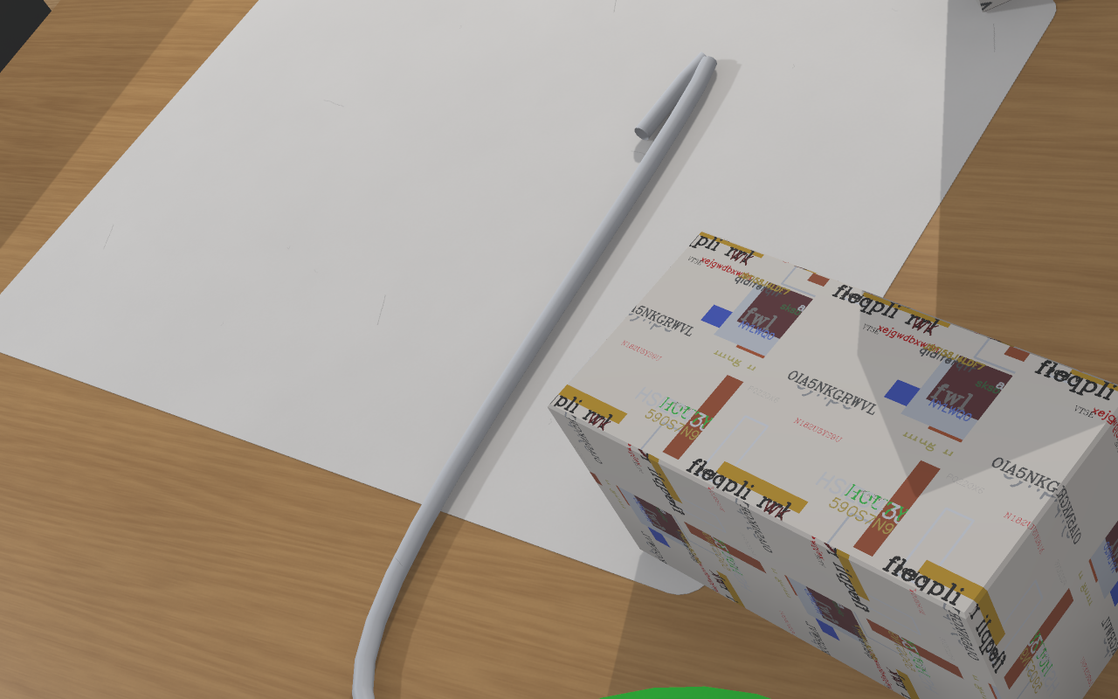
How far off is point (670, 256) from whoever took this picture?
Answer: 57.0 centimetres
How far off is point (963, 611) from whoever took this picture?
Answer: 36.3 centimetres
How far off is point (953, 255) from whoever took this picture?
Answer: 52.2 centimetres
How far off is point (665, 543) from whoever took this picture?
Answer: 47.3 centimetres
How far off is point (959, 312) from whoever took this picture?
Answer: 50.6 centimetres
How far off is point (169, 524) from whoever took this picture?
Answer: 58.5 centimetres
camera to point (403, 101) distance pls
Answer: 69.0 centimetres
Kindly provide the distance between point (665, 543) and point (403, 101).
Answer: 27.9 centimetres
